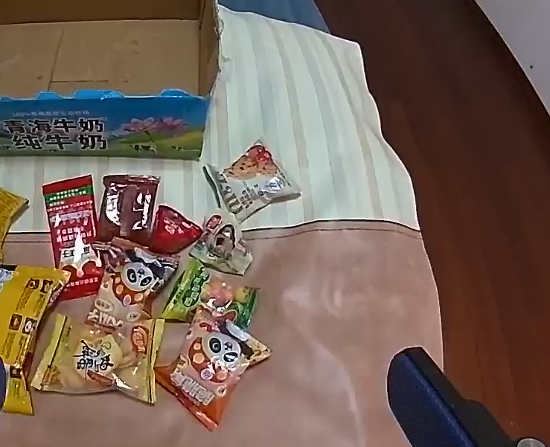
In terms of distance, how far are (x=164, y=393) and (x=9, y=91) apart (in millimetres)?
460

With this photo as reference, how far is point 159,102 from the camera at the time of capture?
446 mm

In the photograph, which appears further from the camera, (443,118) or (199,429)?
(443,118)

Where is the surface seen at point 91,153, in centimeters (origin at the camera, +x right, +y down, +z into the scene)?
(-22.2, -8.6, 52.2)

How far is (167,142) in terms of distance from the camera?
1.684 feet

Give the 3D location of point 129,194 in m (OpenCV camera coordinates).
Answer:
(-0.170, -0.034, 0.517)

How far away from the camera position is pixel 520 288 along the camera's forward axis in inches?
58.12

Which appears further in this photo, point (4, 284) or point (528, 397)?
point (528, 397)

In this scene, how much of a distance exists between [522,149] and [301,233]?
168.1 cm

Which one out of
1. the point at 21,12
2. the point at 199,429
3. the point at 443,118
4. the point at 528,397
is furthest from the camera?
the point at 443,118

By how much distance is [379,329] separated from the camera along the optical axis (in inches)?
19.74

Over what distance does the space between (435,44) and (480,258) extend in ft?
3.666

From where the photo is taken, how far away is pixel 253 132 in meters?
0.595

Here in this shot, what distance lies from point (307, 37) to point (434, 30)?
5.519 feet

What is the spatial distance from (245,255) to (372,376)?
0.199m

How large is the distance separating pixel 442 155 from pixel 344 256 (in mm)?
1329

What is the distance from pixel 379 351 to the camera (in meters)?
0.489

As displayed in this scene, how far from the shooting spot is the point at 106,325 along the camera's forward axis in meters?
0.463

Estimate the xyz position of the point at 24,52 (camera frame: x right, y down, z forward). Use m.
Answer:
(-0.367, -0.260, 0.576)

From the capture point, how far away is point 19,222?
491 mm

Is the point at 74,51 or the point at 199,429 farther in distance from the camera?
the point at 74,51

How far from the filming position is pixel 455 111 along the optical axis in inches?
71.73

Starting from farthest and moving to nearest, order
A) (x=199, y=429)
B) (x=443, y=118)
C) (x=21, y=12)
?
1. (x=443, y=118)
2. (x=21, y=12)
3. (x=199, y=429)
